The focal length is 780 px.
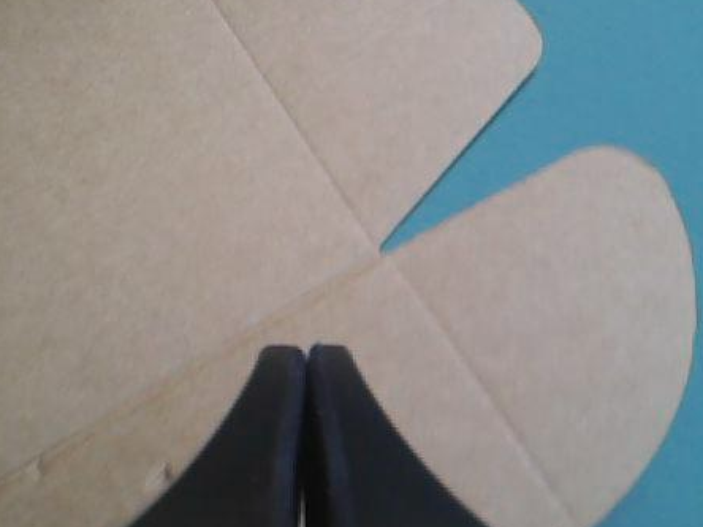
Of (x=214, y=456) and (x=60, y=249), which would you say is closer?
(x=214, y=456)

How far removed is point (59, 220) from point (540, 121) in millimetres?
172

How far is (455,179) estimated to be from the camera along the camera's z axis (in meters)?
0.27

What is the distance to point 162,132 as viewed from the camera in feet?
0.90

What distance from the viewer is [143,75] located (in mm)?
283

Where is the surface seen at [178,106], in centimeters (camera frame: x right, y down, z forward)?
(-6.3, -5.7, 27.9)

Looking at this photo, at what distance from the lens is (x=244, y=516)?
7.6 centimetres

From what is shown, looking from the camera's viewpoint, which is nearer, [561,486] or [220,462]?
[220,462]

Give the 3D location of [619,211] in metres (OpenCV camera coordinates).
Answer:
(0.089, -0.018, 0.269)

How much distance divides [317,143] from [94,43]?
9.7cm

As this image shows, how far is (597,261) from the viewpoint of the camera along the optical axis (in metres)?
0.26

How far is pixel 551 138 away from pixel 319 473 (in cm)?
20.8

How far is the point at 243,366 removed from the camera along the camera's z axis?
249 millimetres

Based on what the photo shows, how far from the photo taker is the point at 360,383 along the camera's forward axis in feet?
0.35

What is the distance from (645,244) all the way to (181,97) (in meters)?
0.17

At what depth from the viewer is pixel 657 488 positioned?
0.789ft

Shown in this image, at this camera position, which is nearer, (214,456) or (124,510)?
(214,456)

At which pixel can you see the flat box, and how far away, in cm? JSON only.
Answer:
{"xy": [30, 138], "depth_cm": 27.4}
